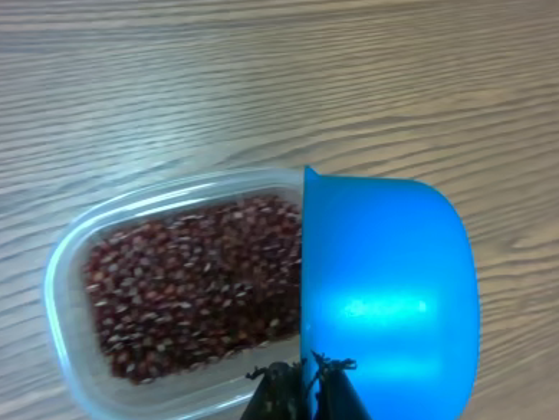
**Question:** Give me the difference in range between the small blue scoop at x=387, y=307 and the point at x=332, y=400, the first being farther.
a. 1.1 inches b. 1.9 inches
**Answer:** a

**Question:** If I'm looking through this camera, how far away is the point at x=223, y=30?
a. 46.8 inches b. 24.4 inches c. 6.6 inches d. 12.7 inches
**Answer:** d

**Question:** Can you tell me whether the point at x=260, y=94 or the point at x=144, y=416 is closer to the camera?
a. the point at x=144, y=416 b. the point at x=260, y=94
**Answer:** a

